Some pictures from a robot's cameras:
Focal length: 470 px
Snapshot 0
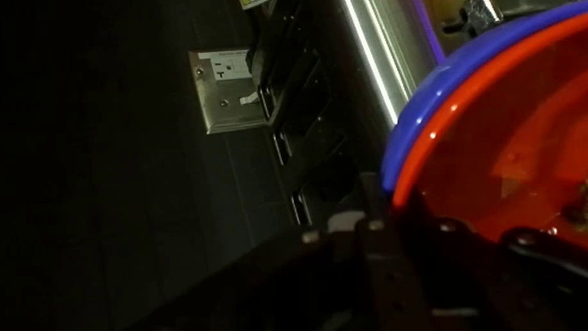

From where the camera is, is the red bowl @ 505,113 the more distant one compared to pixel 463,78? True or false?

true

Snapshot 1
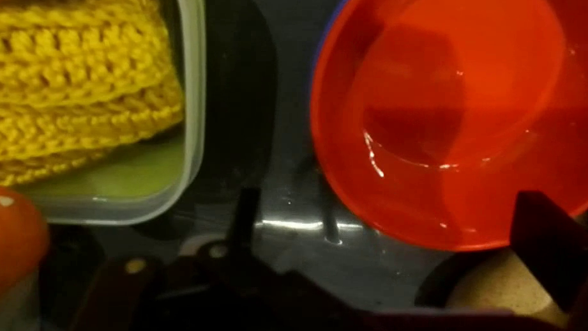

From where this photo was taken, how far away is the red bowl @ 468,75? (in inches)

The red bowl @ 468,75 sits about 9in away.

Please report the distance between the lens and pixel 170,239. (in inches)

Roughly 11in from the viewpoint.

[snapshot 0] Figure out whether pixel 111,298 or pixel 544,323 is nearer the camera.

The closer one is pixel 544,323.

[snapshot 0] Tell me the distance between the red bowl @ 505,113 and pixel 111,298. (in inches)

Looks like 15in.

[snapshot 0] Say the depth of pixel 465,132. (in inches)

That's 7in.

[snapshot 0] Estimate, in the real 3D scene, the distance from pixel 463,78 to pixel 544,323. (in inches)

Looks like 3in.

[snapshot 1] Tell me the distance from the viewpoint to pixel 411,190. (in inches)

Maybe 9in.

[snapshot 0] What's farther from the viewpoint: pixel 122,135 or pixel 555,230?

I think pixel 122,135.

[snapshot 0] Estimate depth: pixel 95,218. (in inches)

Pixel 95,218 sits about 17in away.

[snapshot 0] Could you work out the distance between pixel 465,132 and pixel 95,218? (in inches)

Approximately 15in.

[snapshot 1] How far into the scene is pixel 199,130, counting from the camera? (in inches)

Roughly 7in.

